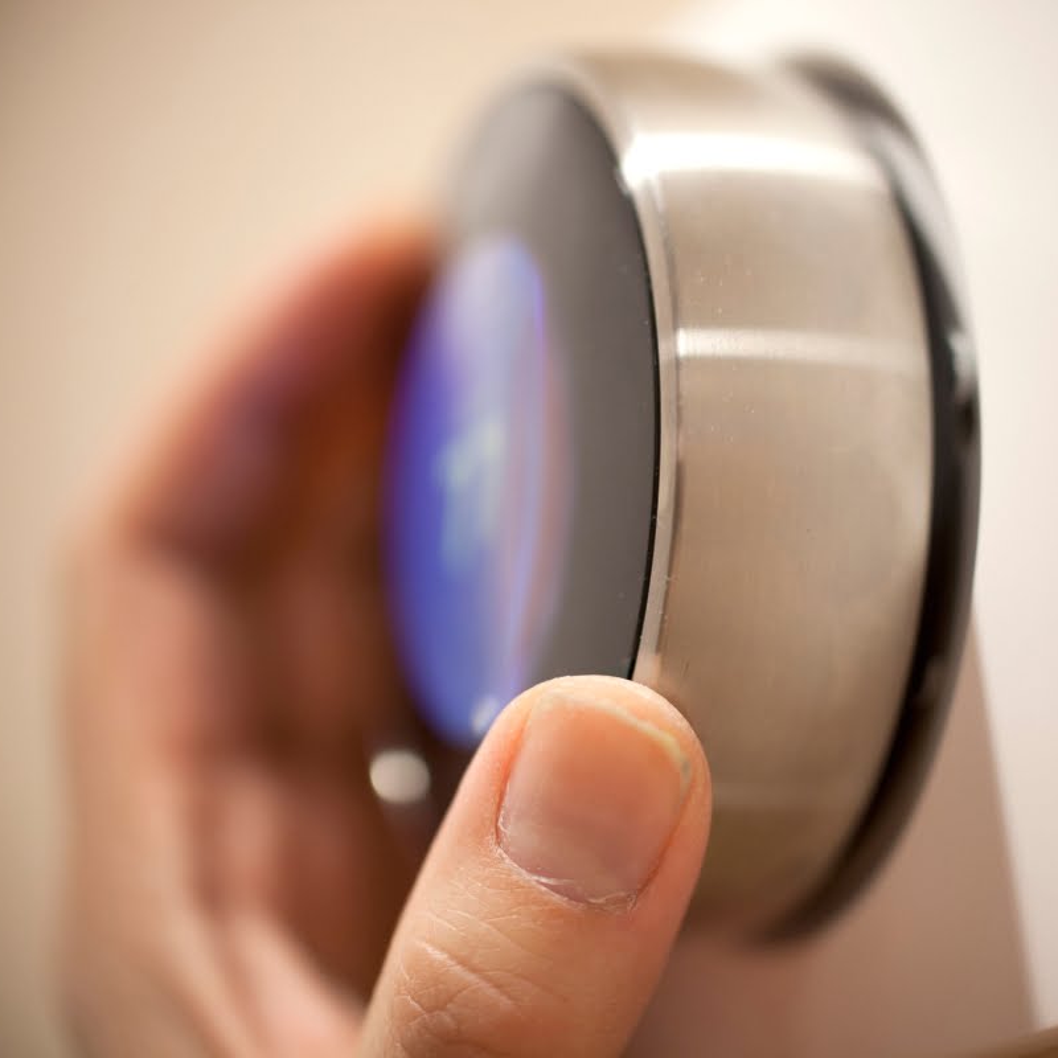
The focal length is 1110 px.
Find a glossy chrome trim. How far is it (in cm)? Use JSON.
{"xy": [773, 454], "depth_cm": 8.7}
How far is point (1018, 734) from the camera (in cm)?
8.7
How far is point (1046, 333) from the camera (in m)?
0.086
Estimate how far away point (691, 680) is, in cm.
8.7
